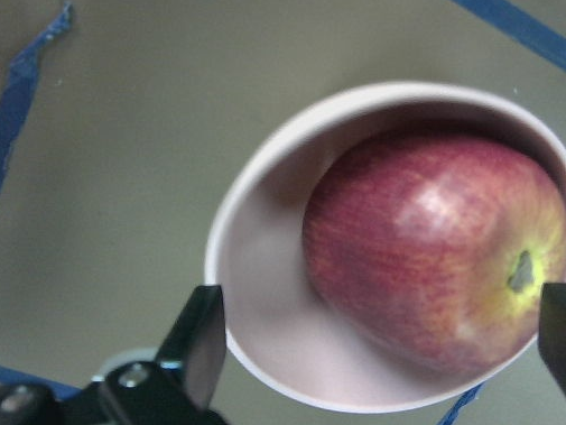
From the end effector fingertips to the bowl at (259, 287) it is 0.054 m.
